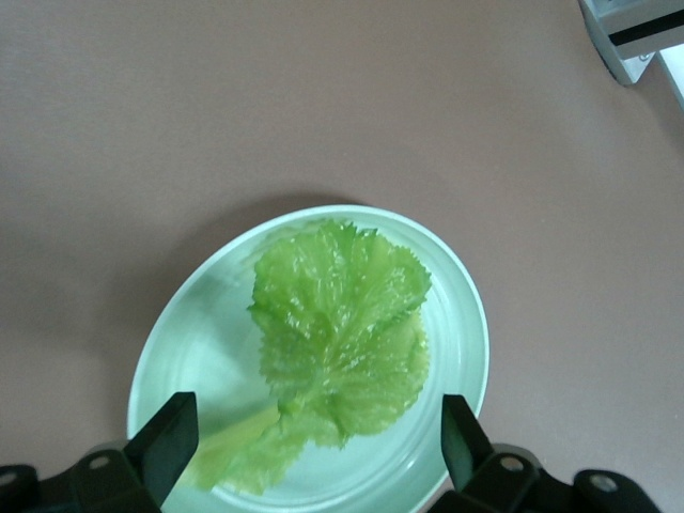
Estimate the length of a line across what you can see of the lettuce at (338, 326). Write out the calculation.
True size: about 13.5 cm
Endpoints: (291, 464), (372, 230)
Apparent size = sqrt((372 - 291)^2 + (464 - 230)^2) = 248 px
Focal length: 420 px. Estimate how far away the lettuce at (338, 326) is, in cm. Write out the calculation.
Distance from the camera = focal length * true size / apparent size = 420 * 13.5 / 248 = 22.9 cm
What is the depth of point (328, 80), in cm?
21.4
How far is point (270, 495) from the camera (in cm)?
22.4
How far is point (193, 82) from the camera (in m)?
0.188
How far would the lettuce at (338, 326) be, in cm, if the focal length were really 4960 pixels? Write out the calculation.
Distance from the camera = focal length * true size / apparent size = 4960 * 13.5 / 248 = 270.0 cm
